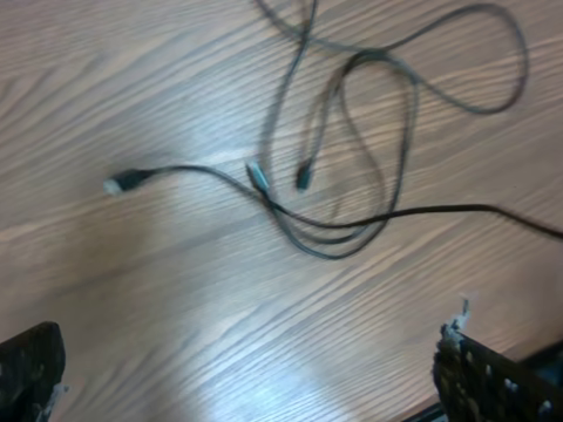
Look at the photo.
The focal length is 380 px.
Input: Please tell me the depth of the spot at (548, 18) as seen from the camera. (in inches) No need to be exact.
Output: ~18 in
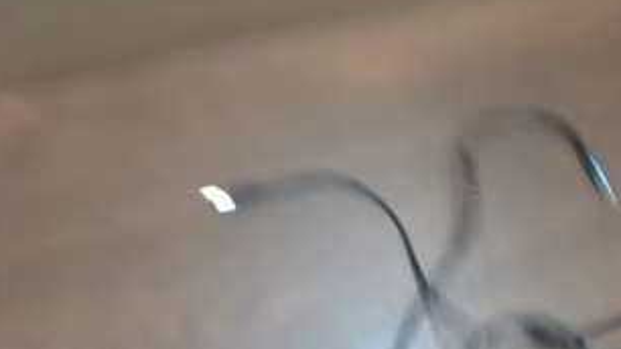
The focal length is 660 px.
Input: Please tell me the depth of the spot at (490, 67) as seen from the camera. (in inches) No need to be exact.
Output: ~25 in
